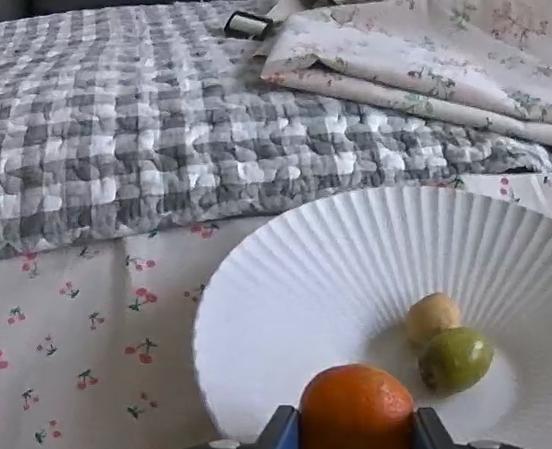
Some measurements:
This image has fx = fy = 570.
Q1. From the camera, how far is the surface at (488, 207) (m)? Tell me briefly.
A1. The depth of the surface at (488, 207) is 0.293 meters.

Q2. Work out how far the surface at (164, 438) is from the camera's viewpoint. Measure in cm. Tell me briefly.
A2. The distance between the lens and the surface at (164, 438) is 21.9 centimeters.

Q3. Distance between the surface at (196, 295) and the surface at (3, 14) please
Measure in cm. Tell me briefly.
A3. The distance of the surface at (196, 295) from the surface at (3, 14) is about 67.8 centimeters.

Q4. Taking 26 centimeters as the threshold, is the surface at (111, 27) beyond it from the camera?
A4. Yes.

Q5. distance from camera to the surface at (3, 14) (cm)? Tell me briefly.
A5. The distance from the camera to the surface at (3, 14) is 73.3 centimeters.

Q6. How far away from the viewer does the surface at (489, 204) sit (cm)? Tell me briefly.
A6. The surface at (489, 204) sits 29.4 centimeters from the camera.

